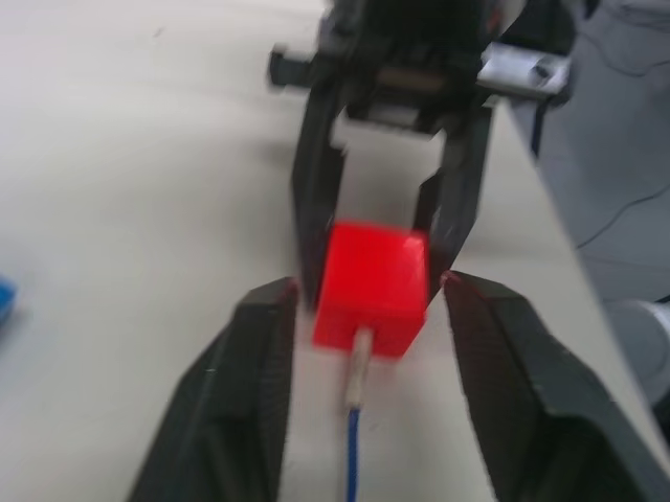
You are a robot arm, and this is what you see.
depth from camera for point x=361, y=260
Point x=361, y=260 sits about 12 centimetres away.
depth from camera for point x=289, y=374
Point x=289, y=374 sits about 8 centimetres away.
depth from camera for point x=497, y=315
Point x=497, y=315 sits about 7 centimetres away.
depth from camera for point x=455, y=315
Point x=455, y=315 sits about 9 centimetres away.
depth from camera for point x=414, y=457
Point x=414, y=457 sits about 11 centimetres away.
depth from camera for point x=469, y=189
Point x=469, y=189 sits about 13 centimetres away.
